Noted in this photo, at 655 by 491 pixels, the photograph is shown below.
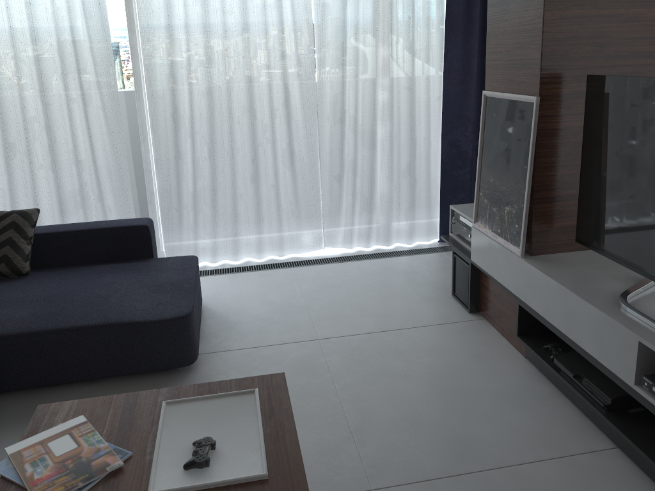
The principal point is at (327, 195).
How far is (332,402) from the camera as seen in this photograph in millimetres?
2352

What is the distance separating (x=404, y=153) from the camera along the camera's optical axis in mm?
4076

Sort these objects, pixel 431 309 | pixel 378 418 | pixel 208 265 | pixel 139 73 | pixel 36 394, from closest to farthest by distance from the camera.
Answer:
pixel 378 418 < pixel 36 394 < pixel 431 309 < pixel 139 73 < pixel 208 265

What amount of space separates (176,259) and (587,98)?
7.45 feet

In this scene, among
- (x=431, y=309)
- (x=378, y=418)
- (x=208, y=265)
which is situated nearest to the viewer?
(x=378, y=418)

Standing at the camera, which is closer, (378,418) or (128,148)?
(378,418)

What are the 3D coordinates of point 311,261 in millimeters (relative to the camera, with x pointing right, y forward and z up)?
(-111, 4002, -473)

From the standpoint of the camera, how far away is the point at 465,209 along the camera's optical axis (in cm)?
329

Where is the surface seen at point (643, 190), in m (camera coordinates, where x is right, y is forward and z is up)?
(1.12, 2.00, 0.02)

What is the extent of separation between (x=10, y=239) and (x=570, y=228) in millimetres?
2810

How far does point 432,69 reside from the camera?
4003 mm

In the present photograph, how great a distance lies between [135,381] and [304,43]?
7.66 feet

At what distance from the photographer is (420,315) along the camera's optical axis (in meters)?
3.10

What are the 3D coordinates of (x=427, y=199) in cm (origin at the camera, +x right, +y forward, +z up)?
(74, 418, -3)

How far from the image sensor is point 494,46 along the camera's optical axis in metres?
2.68

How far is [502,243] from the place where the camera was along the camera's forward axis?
8.70 ft

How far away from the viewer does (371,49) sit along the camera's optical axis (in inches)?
151

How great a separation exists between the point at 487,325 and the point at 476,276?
0.26m

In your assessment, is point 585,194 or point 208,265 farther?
point 208,265

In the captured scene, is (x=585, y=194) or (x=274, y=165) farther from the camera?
(x=274, y=165)

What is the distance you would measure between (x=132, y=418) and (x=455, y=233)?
216 centimetres

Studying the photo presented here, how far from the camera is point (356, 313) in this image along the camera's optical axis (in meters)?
3.15

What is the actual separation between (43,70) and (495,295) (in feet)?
9.85
